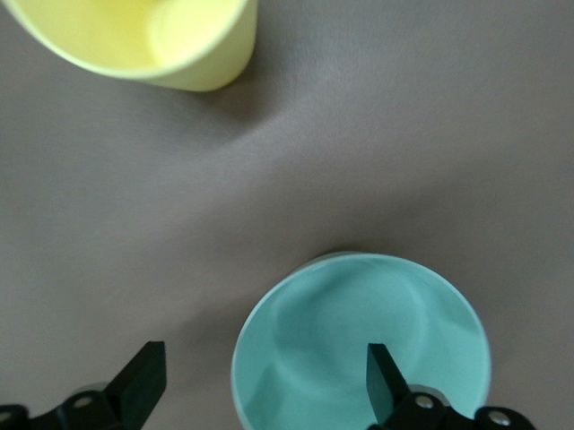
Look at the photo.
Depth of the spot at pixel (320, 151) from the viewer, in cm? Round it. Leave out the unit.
18
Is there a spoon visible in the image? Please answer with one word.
No
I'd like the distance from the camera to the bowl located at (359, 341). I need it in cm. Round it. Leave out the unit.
20
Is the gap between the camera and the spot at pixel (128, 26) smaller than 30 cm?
Yep
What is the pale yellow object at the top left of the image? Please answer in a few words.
A plastic cup.
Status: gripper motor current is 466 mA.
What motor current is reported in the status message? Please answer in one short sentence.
The reported gripper motor current is 466 mA.
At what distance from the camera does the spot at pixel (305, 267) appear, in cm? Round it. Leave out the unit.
19
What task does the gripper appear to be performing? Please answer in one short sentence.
The gripper appears to be positioning itself to grasp the turquoise cup.
